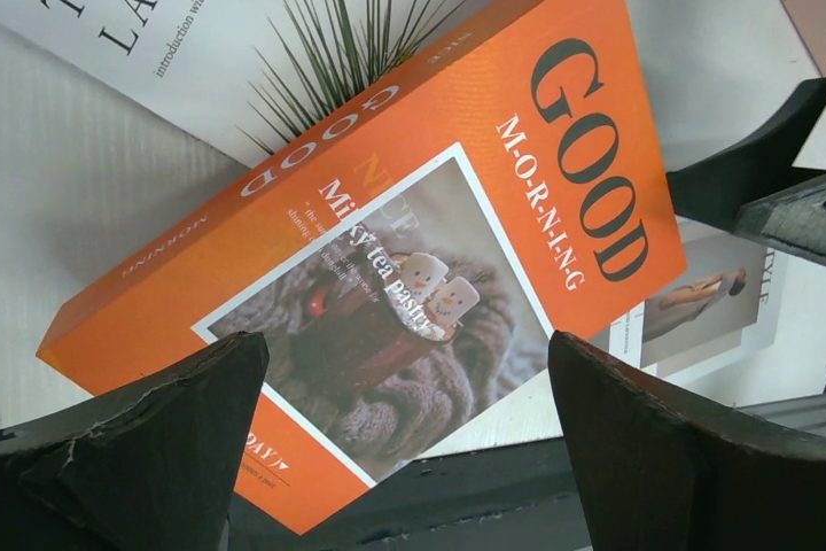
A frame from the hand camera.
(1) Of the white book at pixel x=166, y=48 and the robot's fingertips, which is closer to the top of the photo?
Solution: The white book at pixel x=166, y=48.
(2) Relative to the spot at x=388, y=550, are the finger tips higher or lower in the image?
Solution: Higher.
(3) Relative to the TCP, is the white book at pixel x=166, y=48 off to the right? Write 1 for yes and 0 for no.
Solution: 0
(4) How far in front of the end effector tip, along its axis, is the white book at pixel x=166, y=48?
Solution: 11.5 cm.
